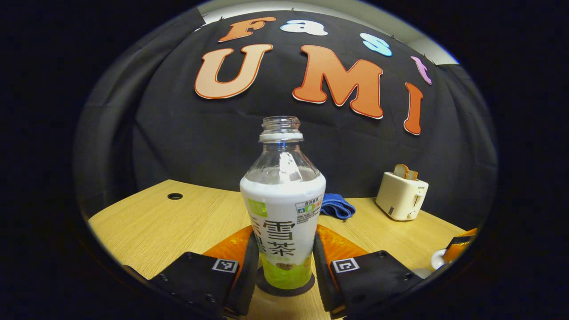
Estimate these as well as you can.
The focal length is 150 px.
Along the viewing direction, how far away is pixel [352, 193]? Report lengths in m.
0.511 m
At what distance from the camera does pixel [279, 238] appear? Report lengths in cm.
8.6 cm
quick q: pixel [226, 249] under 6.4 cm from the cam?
nope
